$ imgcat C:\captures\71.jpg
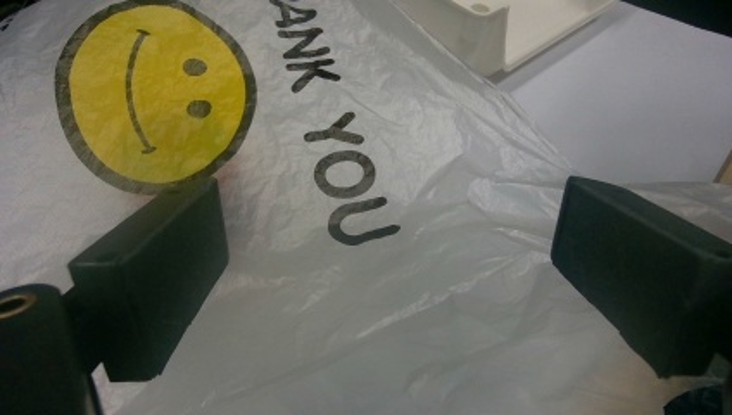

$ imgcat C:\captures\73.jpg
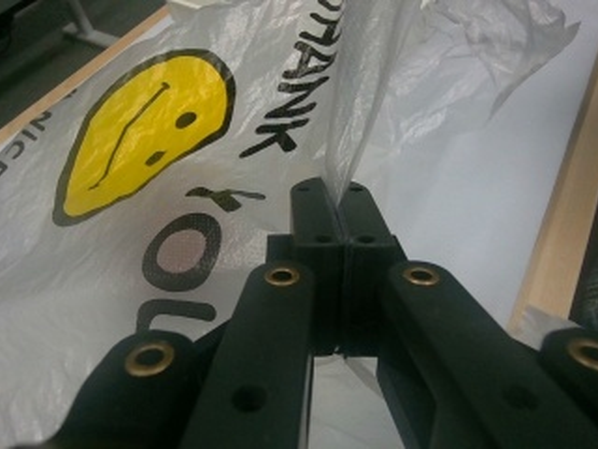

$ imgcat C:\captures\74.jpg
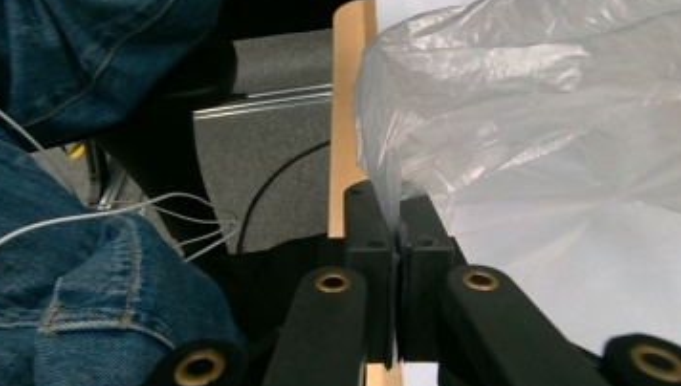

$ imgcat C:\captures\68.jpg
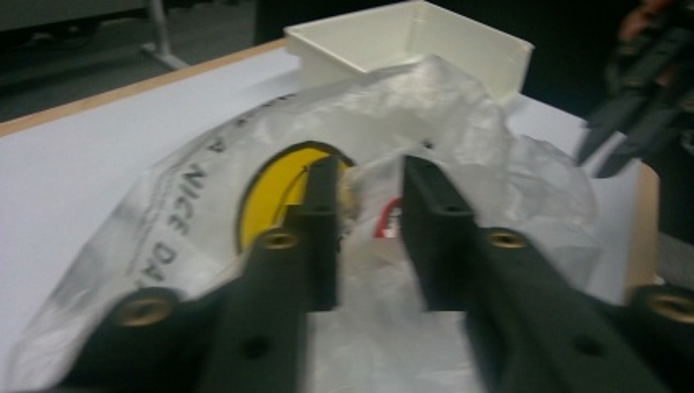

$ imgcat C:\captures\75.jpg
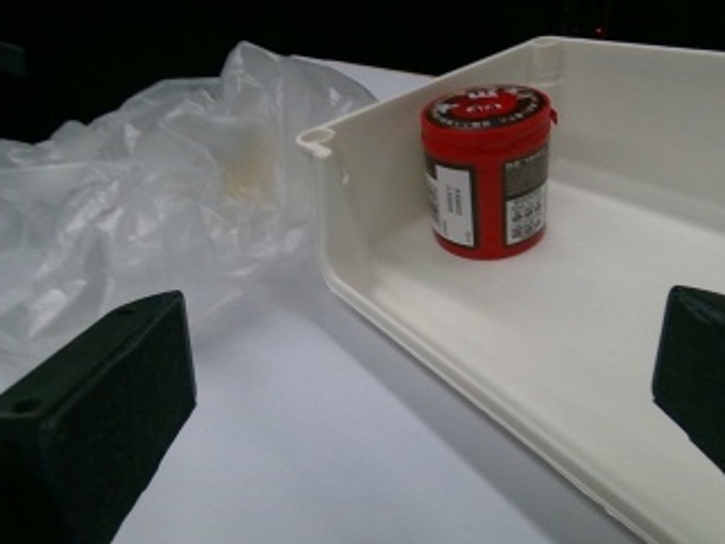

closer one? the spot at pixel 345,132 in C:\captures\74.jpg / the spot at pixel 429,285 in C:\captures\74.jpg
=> spot at pixel 429,285 in C:\captures\74.jpg
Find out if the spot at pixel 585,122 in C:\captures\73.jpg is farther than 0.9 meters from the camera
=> No
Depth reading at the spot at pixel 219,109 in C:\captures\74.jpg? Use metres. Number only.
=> 1.340
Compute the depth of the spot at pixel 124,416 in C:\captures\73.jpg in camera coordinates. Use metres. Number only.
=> 0.050
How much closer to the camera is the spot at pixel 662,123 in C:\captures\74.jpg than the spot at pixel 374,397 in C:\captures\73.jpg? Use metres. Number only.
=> 0.042
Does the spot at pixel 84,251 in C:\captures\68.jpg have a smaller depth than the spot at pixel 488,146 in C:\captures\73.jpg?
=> Yes
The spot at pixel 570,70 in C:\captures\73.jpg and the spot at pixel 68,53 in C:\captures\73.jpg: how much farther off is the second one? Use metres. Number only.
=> 1.311
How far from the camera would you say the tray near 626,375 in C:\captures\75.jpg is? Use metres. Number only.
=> 0.195
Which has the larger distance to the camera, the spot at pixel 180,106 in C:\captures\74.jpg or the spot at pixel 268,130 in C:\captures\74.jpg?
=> spot at pixel 268,130 in C:\captures\74.jpg
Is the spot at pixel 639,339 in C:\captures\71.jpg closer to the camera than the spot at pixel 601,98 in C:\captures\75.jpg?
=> Yes
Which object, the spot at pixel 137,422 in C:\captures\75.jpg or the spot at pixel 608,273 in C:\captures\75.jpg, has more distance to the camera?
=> spot at pixel 608,273 in C:\captures\75.jpg
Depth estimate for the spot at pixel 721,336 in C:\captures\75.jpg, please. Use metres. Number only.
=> 0.075
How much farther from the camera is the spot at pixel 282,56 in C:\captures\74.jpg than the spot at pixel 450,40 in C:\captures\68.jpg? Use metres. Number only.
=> 0.930
